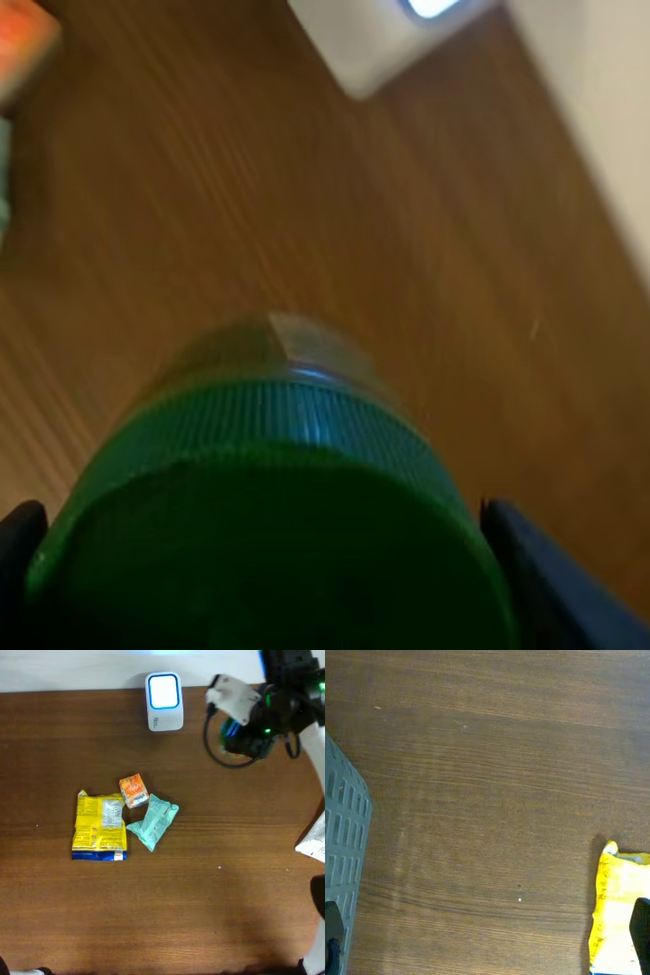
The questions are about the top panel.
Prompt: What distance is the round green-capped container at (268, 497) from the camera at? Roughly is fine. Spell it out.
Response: six centimetres

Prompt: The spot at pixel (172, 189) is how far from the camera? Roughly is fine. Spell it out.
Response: thirty-five centimetres

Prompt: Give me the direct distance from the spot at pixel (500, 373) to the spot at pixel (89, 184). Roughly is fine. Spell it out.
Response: thirty centimetres

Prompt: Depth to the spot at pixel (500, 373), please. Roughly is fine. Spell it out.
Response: forty-three centimetres

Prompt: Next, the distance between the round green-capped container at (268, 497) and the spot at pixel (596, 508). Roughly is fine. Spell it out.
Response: forty-six centimetres

